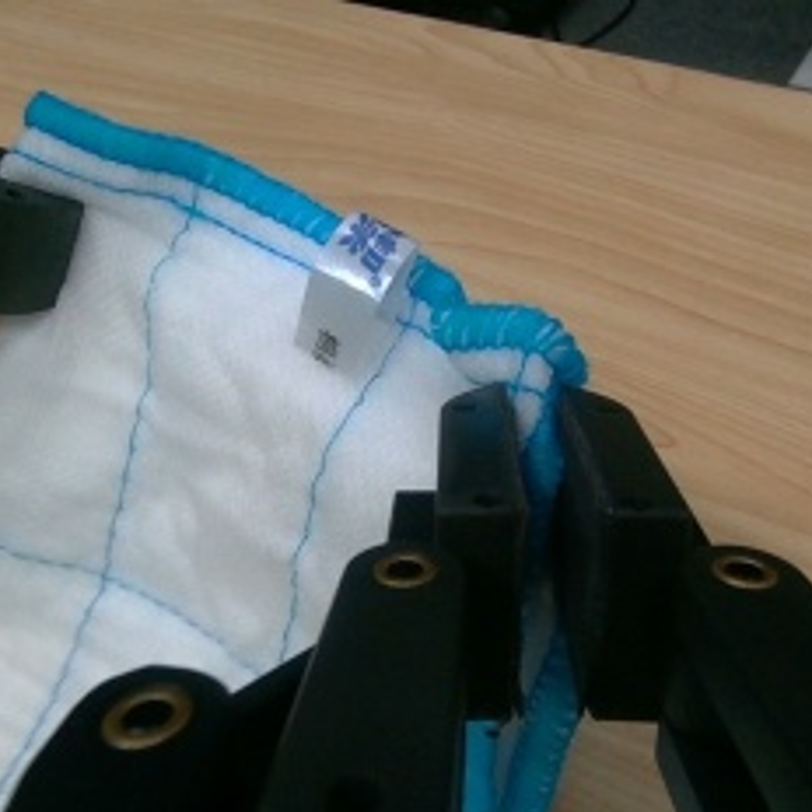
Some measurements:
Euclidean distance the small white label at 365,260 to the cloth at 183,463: 5 cm
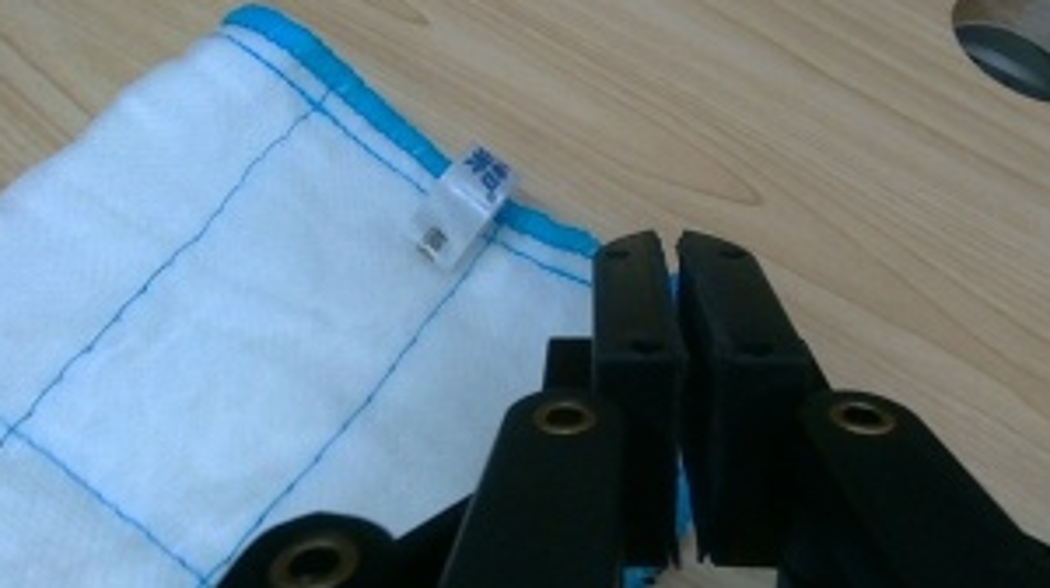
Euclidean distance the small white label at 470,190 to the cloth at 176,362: 6 cm
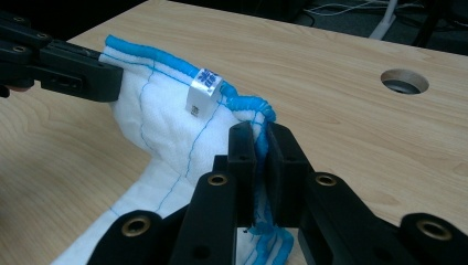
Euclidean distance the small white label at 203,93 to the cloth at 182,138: 4 cm
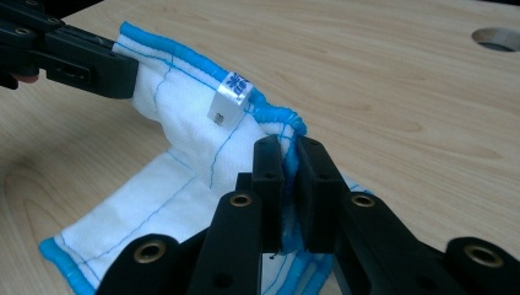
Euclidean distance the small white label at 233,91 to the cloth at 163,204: 11 cm
